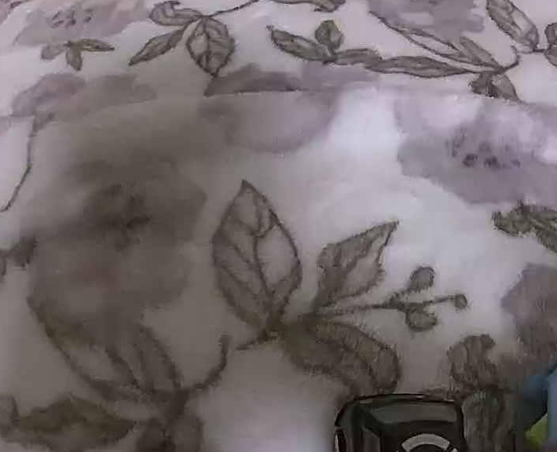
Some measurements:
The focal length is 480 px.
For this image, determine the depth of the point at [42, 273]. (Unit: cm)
14.2 centimetres
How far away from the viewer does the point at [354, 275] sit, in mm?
139 millimetres
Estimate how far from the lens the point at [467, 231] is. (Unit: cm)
14.6 centimetres
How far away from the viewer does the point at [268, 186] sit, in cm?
15.5 centimetres
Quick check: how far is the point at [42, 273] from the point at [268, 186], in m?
0.077 metres
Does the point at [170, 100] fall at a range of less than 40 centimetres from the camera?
yes
